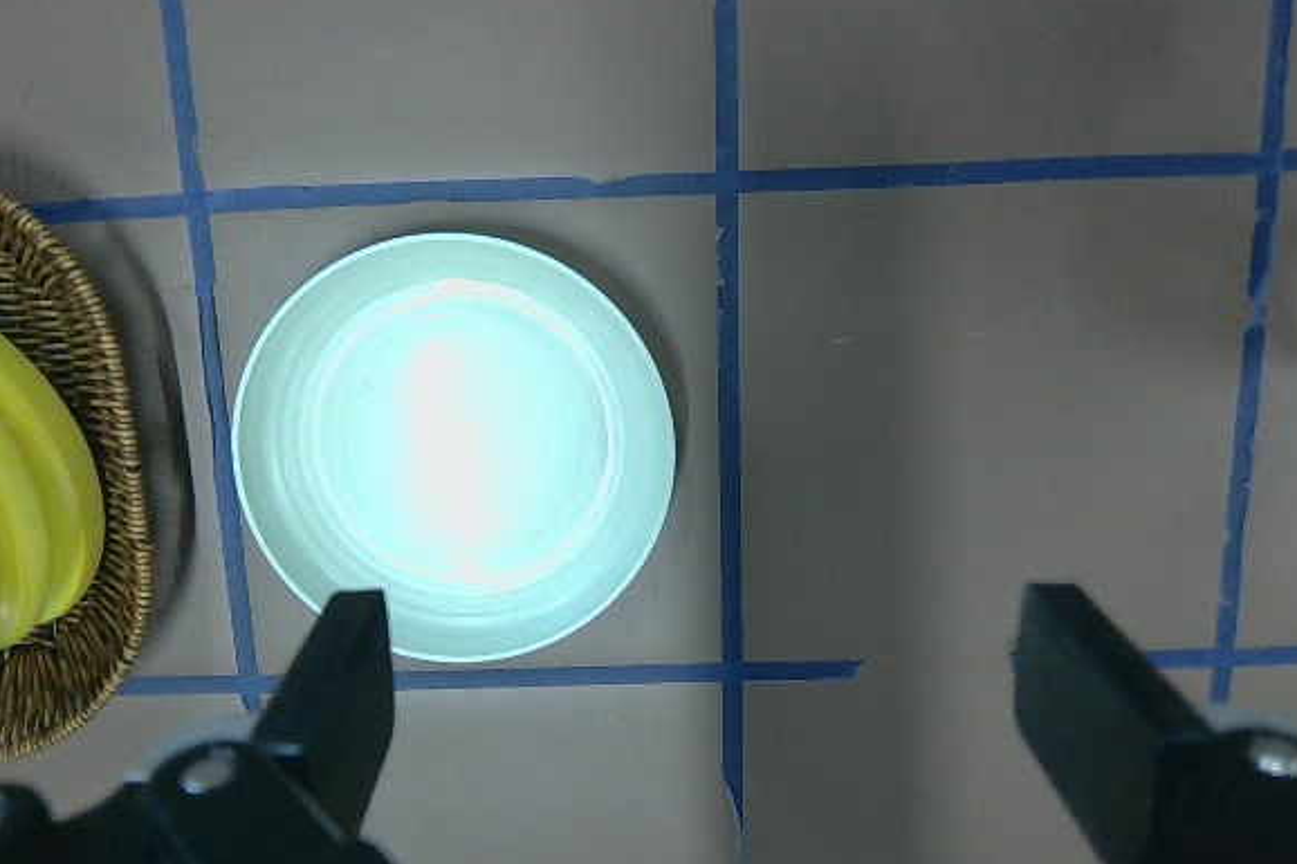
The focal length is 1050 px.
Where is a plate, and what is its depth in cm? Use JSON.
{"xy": [456, 423], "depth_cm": 48.2}
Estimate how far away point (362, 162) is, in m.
0.465
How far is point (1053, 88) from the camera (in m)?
0.455
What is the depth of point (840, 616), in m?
0.507
